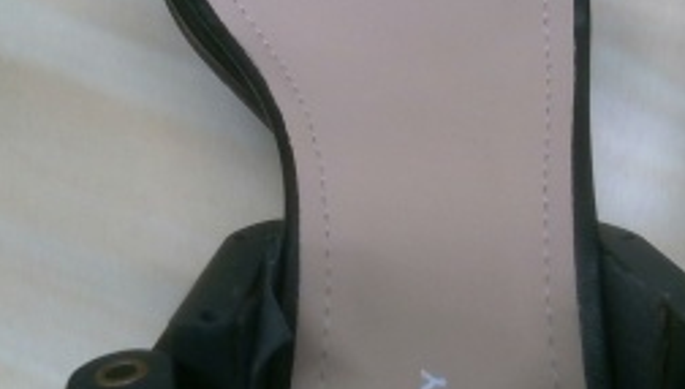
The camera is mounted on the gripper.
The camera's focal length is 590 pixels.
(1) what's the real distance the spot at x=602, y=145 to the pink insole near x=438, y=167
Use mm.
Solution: About 95 mm.
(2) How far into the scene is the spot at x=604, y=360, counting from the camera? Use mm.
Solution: About 74 mm.
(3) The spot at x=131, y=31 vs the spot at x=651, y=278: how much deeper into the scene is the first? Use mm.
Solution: About 101 mm.
